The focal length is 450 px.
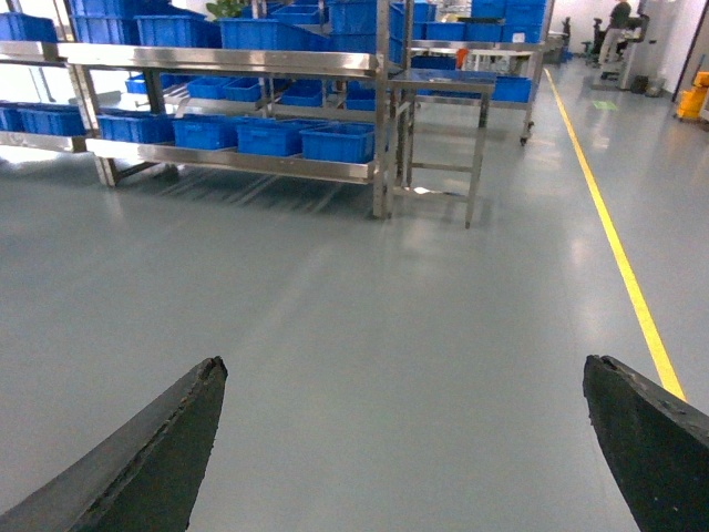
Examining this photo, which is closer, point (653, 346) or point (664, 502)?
point (664, 502)

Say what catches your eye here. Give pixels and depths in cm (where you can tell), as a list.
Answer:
- rack (233, 67)
- bottom shelf (233, 160): 255.3 cm

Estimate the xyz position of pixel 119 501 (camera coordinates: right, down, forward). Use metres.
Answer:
(-0.035, 0.032, 0.064)

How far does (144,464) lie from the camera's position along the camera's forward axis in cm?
6.9

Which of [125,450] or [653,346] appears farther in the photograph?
[653,346]

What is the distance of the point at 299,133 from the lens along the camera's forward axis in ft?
8.534

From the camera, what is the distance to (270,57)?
2195 mm

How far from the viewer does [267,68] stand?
2213mm

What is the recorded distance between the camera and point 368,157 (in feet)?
8.241

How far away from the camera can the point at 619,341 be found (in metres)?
1.677

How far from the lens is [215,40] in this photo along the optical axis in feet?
7.958

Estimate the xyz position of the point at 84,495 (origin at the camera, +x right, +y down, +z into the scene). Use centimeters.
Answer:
(-3.9, 3.1, 6.2)

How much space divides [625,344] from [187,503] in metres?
1.890

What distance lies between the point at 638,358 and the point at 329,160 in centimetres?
170.7

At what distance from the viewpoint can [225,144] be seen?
8.823ft

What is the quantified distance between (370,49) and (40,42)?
73.48 inches

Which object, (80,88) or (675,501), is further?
(80,88)

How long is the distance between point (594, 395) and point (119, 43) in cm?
298.2
